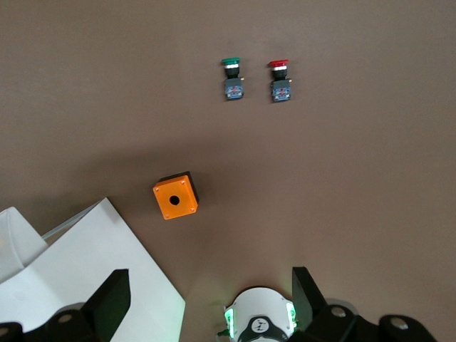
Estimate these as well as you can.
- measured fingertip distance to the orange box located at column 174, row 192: 17 in
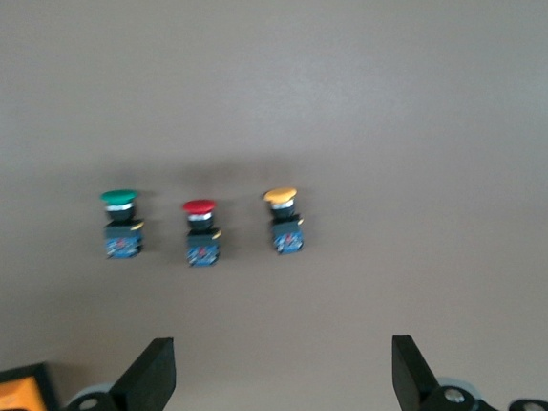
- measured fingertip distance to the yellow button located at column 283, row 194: 12 in
